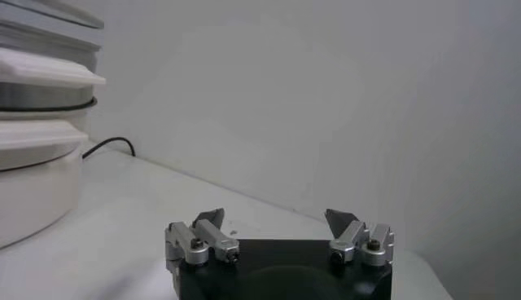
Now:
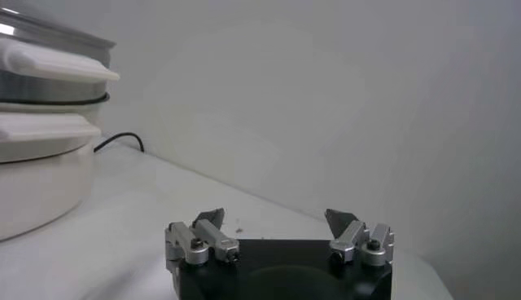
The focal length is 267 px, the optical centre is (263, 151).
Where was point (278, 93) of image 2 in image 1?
[270, 93]
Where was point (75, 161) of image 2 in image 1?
[62, 168]
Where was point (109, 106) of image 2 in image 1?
[99, 110]
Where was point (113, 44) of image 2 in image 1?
[99, 47]
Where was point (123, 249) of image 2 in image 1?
[115, 256]
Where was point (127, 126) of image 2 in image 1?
[117, 131]
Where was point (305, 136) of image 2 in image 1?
[298, 136]
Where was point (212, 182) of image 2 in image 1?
[206, 184]
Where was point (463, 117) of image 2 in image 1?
[453, 113]
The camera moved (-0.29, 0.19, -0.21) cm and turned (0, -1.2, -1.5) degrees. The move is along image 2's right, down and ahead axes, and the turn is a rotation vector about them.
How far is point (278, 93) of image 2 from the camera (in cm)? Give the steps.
In image 1: (270, 93)
Lens distortion: small
With the camera's turn undone = (270, 93) rotated by (0, 1.2, 1.5) degrees = (277, 93)
Parallax in x = 277 − 278 = -1 px, too small to triangulate
Depth by eye ≈ 51.4 cm
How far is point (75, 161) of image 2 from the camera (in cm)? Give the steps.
In image 1: (62, 168)
Lens distortion: small
With the camera's turn undone = (62, 168) rotated by (0, 1.2, 1.5) degrees = (70, 163)
Parallax in x = 70 − 75 = -5 px, too small to triangulate
Depth by eye ≈ 31.0 cm
